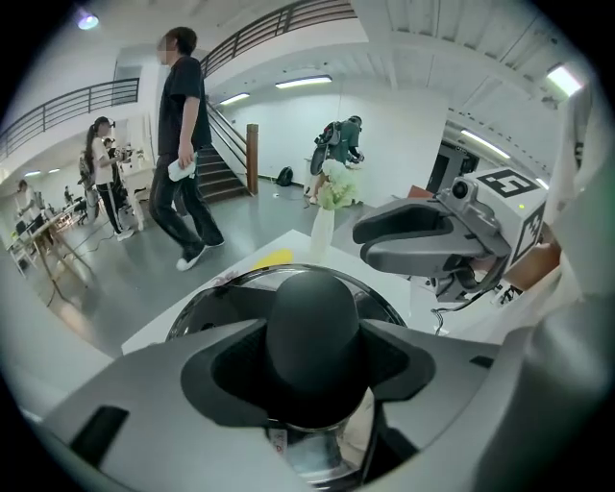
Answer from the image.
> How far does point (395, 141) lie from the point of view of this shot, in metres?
about 2.044m
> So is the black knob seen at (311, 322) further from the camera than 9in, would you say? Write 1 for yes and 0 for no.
0
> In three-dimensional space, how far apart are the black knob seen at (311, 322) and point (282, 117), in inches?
about 167.5in
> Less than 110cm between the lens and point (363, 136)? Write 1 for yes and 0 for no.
0
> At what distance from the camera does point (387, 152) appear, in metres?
about 2.201m
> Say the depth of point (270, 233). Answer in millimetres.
about 1730mm
